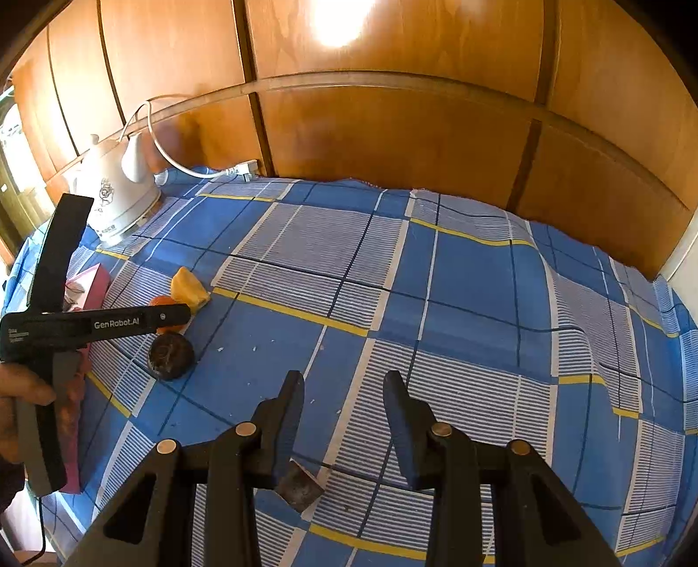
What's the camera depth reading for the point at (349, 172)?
It's about 38.2 cm away.
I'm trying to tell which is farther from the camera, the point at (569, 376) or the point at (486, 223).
The point at (486, 223) lies farther out.
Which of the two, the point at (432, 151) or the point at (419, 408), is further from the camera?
The more distant is the point at (432, 151).
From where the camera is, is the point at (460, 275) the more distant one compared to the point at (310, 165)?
No
